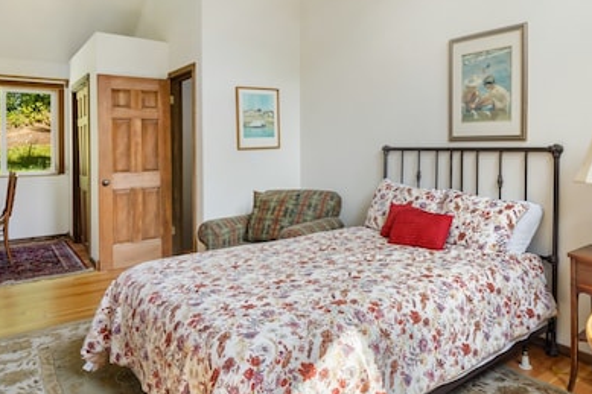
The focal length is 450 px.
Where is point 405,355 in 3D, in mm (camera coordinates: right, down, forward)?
(442, 616, 1801)

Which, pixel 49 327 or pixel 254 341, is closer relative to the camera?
pixel 254 341

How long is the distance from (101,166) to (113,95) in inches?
28.2

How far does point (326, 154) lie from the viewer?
4313mm

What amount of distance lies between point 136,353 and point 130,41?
139 inches

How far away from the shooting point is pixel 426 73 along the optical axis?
10.6ft

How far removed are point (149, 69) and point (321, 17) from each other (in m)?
1.90

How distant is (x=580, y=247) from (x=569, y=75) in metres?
0.99

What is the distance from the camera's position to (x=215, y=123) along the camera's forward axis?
414cm

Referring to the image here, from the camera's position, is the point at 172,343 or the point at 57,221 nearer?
the point at 172,343

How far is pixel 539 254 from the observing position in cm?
263

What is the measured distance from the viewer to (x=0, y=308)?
12.5 ft

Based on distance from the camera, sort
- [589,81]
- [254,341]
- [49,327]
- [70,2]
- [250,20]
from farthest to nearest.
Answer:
[70,2] → [250,20] → [49,327] → [589,81] → [254,341]

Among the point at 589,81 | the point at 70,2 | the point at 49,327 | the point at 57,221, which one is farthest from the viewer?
the point at 57,221

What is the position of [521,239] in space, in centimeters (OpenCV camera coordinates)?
(129, 24, 245)

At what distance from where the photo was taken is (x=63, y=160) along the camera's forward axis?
653 centimetres

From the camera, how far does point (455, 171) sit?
10.1 ft

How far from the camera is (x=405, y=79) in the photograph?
11.2 feet

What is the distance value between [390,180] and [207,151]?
169cm

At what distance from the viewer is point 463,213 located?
2639mm

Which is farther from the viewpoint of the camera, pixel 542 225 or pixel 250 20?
pixel 250 20

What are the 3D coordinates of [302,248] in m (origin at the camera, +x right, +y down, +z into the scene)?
(0.05, 0.30, 2.76)

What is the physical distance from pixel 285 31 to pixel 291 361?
12.1 feet
